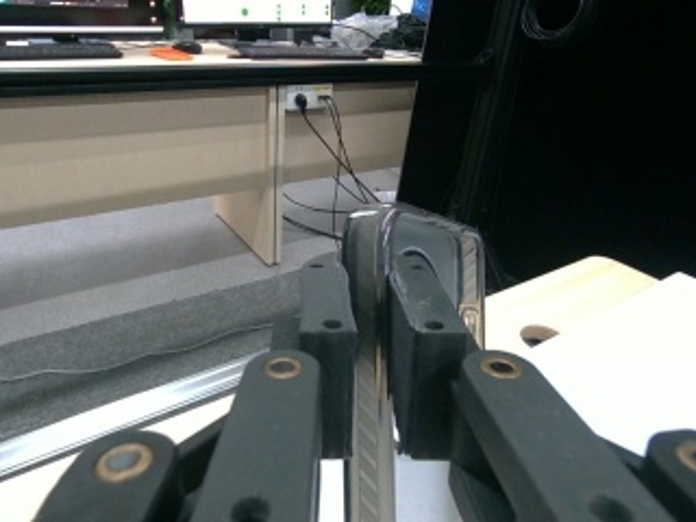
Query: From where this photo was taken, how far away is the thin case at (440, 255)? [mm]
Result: The thin case at (440, 255) sits about 120 millimeters away.
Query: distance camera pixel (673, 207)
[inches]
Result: Close to 43.0 inches.
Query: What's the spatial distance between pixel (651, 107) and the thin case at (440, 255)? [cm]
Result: Best guess: 121.6 centimeters.
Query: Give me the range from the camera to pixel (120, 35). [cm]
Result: It's about 152.8 centimeters away.
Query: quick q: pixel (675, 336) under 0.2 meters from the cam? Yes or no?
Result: no
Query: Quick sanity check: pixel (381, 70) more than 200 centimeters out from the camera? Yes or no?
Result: no
